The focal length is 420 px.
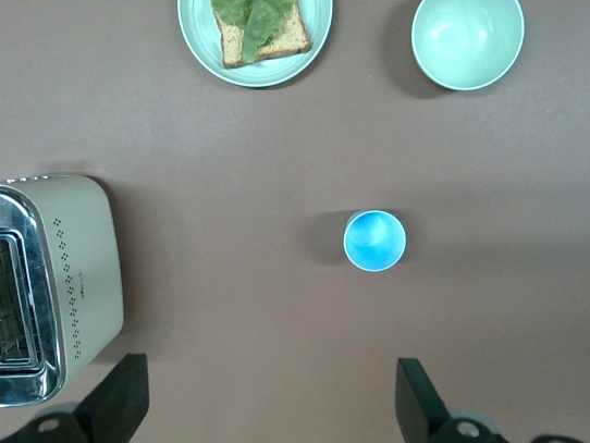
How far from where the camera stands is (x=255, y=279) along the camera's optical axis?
625 mm

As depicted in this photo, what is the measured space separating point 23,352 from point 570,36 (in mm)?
788

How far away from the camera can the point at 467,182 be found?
23.23 inches

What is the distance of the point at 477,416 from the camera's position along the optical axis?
0.649 metres

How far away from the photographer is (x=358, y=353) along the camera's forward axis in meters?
0.639

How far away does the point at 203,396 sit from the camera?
661 mm

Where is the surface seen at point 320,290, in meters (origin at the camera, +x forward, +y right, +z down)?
(0.624, 0.038, 0.101)

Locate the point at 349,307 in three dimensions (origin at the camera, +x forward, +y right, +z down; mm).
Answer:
(627, 82, 128)

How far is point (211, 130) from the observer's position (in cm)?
59.1

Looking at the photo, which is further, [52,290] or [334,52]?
[334,52]

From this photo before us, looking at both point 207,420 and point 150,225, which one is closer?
point 150,225

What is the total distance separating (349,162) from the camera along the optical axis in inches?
23.29

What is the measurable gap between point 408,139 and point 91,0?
0.470m

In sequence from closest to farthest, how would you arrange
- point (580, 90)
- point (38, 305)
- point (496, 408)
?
1. point (38, 305)
2. point (580, 90)
3. point (496, 408)

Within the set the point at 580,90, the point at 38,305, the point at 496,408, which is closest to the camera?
the point at 38,305

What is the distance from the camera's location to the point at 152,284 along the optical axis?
2.075 feet

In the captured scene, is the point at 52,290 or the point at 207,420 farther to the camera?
the point at 207,420

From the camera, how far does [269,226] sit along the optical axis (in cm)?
61.1

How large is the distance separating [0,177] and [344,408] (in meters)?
0.620

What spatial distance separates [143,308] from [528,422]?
2.039 feet

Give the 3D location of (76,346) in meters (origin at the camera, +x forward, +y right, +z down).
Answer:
(0.494, -0.256, 0.147)

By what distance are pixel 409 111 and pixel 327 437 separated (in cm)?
51.2

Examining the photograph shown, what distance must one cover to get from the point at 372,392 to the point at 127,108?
55.5cm
